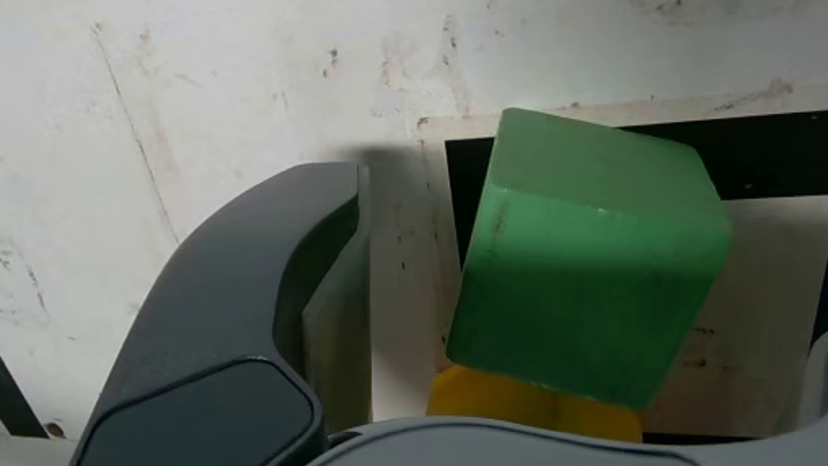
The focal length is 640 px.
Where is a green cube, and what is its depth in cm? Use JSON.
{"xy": [585, 272], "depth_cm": 10.3}
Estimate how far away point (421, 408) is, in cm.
18.6
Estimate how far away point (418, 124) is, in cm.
14.1
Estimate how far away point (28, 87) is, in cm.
16.3
